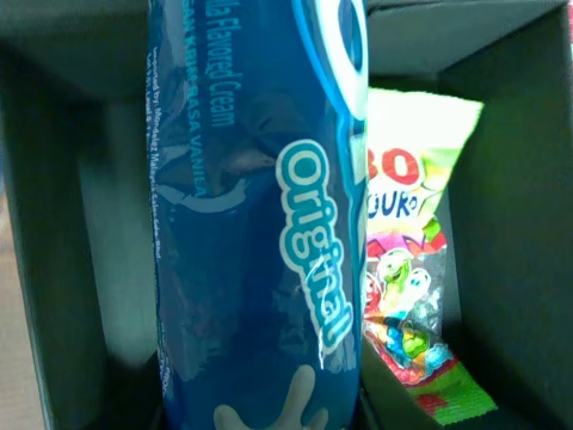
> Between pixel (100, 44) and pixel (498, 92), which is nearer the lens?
pixel (100, 44)
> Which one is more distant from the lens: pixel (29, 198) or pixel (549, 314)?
pixel (549, 314)
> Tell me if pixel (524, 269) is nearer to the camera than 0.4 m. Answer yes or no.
yes
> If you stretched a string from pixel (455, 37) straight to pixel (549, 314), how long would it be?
0.123 m
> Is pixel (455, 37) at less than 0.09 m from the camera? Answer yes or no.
no
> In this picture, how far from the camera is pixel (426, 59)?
0.186 m
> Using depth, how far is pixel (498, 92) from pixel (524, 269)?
0.080 m
